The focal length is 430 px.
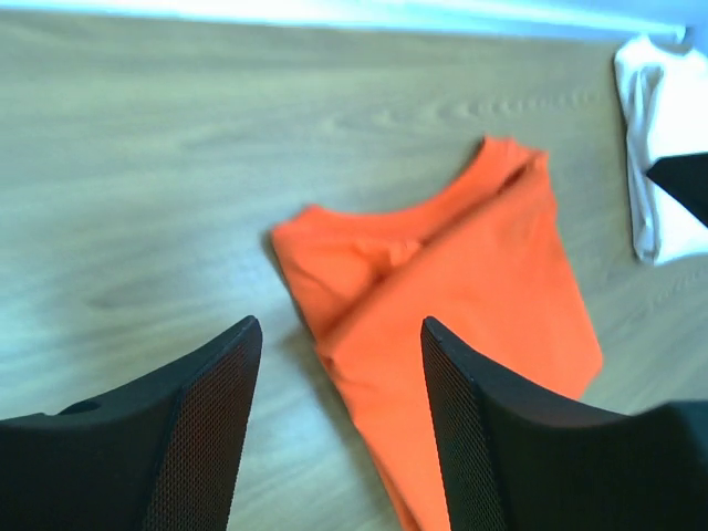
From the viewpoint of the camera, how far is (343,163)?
0.282 m

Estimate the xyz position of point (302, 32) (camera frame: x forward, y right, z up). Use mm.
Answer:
(271, -34, 150)

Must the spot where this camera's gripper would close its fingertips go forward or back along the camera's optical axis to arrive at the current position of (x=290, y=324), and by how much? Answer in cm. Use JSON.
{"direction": "forward", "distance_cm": 11.0}

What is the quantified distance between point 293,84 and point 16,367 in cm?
20.8

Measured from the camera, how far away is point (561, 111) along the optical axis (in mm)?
413

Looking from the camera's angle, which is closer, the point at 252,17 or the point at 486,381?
the point at 486,381

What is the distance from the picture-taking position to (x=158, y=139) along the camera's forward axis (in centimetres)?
22.4

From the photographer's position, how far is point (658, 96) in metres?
0.441

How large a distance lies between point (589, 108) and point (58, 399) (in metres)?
0.499

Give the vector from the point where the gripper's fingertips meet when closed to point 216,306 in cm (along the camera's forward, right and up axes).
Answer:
(8.7, -7.1, -0.1)

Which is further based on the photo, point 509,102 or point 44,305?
point 509,102

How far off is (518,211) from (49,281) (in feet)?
0.927

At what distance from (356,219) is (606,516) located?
24.8 centimetres

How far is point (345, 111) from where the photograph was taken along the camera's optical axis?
0.285 meters

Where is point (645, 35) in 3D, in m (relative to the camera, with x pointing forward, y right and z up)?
(0.506, 0.341, 0.277)

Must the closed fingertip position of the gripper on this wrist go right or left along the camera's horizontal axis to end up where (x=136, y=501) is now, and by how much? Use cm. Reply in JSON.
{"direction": "left", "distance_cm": 2.8}

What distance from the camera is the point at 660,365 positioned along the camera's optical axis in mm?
493

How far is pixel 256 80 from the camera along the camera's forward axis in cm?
25.3

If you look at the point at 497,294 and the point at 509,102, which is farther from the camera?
the point at 509,102

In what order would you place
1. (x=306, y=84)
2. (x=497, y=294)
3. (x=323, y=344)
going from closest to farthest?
(x=323, y=344)
(x=306, y=84)
(x=497, y=294)

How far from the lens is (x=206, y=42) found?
9.39 inches

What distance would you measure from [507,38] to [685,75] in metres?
0.249

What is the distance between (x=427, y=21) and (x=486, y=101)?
7.8cm

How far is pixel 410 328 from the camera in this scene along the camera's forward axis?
0.861ft

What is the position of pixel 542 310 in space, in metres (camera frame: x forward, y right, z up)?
(0.330, 0.142, -0.030)

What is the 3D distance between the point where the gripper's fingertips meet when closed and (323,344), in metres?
0.094

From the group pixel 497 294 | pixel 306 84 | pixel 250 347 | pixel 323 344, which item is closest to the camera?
pixel 250 347
